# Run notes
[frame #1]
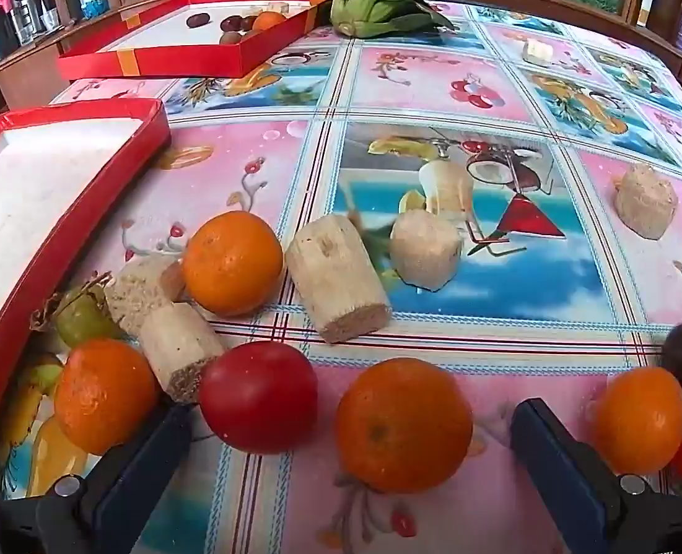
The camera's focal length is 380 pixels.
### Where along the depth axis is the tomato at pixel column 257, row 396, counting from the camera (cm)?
9.0

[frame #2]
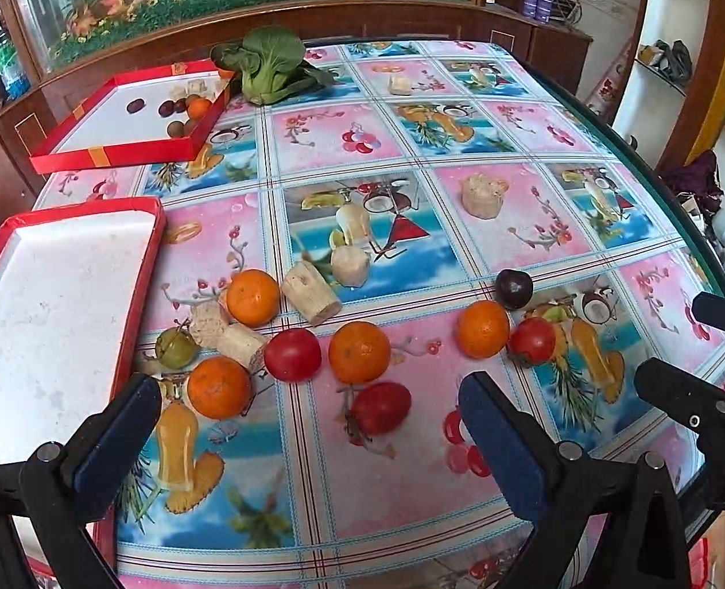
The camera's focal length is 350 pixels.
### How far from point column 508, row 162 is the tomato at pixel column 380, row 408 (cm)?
29.8

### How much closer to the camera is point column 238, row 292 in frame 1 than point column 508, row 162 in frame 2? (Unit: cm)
22.4

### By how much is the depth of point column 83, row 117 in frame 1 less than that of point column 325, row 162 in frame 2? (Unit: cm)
12.2

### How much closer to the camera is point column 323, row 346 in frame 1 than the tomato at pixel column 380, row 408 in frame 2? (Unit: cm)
5.3

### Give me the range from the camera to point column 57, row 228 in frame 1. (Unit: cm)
12.7

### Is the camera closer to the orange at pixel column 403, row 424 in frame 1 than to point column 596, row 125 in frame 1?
yep

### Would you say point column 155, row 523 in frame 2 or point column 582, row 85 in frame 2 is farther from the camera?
point column 582, row 85 in frame 2

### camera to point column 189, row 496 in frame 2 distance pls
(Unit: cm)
16.2

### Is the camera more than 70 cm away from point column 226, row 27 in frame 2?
yep

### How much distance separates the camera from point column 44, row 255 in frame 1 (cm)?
12.1

